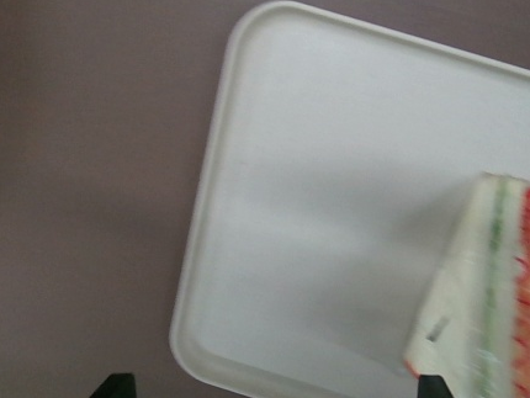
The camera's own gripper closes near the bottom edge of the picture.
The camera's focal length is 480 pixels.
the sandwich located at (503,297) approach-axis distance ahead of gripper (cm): 8.4
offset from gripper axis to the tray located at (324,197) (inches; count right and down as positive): [0.7, -1.8]
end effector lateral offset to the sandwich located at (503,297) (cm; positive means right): 10.9
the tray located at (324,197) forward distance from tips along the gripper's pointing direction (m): 0.157
